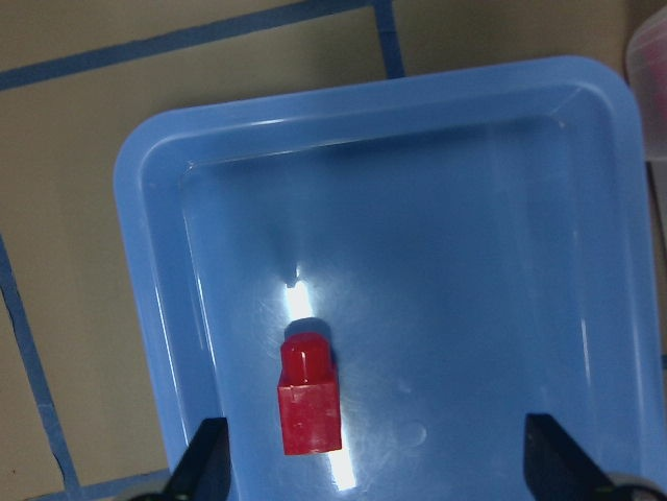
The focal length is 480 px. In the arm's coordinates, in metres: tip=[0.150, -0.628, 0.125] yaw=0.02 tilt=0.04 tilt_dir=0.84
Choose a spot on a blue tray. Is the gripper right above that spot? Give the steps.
Blue tray: pixel (454, 218)
Spot straight below the gripper: (353, 336)
Error right in the image: about 0.057 m
Error up in the image: about 0.066 m
Image right, in the arm's axes = (cos(yaw), sin(yaw)) = (cos(0.02), sin(0.02)) = (1.000, 0.020)
Image up, in the arm's axes = (-sin(yaw), cos(yaw)) = (-0.020, 1.000)
Move = error right * image right + error up * image up = 0.057 * (1.000, 0.020) + 0.066 * (-0.020, 1.000) = (0.056, 0.067) m
Goal = tip + move = (0.150, -0.628) + (0.056, 0.067) = (0.206, -0.561) m
Distance to move = sqrt(0.056^2 + 0.067^2) = 0.087 m
Lined up (within 0.02 m)? 0.087 >= 0.02, so no
